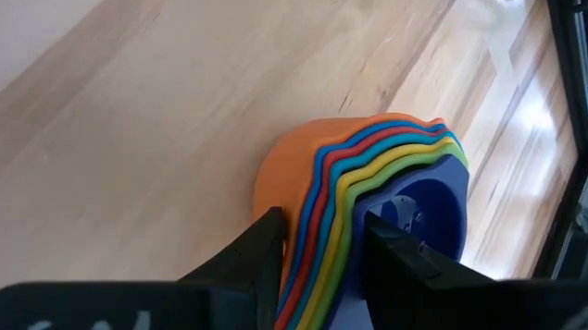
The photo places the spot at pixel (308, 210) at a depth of 9.1 cm.
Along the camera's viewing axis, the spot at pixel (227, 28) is 12.6 cm out.
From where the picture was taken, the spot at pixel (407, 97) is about 20.3 cm away.
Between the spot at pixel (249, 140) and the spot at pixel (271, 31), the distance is 5.1 cm.
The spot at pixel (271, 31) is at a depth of 13.9 cm.
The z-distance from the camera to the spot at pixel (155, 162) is 11.7 cm.
